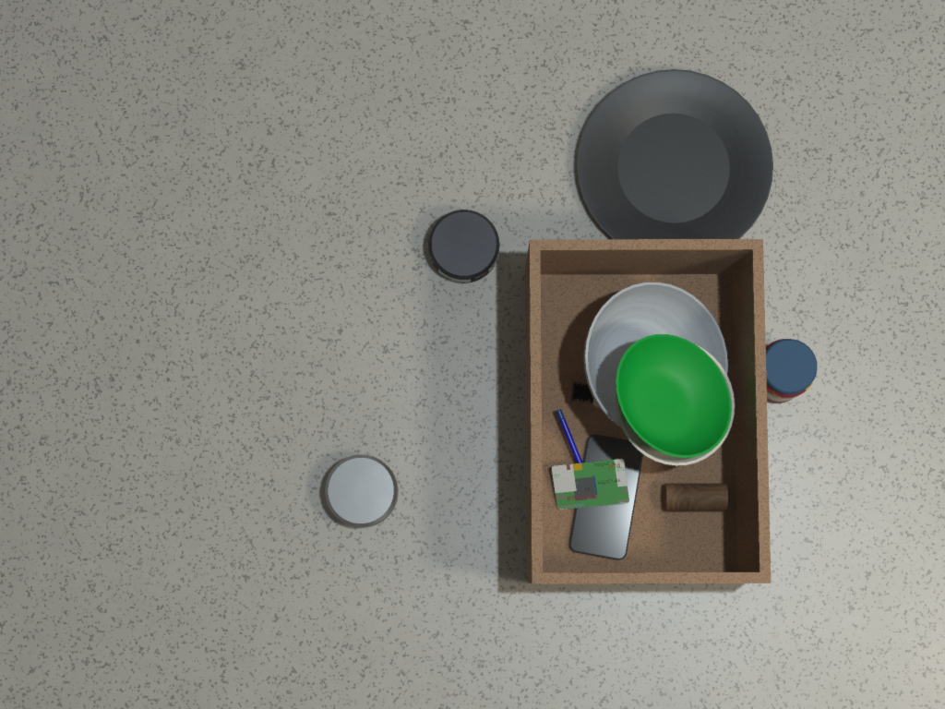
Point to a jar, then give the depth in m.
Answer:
[788, 369], 2.032 m

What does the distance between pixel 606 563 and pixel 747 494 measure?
19.3 centimetres

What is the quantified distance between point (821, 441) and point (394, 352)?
522 mm

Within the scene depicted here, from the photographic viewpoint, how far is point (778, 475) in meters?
2.12

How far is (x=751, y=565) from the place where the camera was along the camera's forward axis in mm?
1995

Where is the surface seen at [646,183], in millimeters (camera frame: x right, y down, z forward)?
(211, -208, 2158)

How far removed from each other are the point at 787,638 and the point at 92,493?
33.10 inches

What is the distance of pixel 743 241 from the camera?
6.498ft

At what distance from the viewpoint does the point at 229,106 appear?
2175 mm

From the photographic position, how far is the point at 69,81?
7.149 feet

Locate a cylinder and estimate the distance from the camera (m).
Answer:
(696,497), 2.081 m

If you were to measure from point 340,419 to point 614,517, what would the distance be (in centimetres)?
34.5

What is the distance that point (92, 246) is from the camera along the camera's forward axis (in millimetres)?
2154

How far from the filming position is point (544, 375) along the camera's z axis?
2131 mm

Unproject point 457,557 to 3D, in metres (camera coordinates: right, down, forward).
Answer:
(-0.018, 0.240, 2.108)

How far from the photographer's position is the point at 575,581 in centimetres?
193.6
